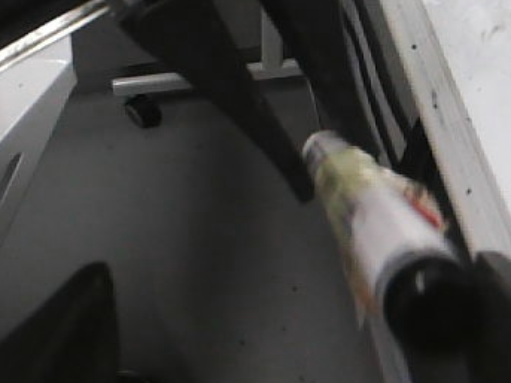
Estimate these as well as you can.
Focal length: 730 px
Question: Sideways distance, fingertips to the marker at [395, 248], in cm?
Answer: 1.6 right

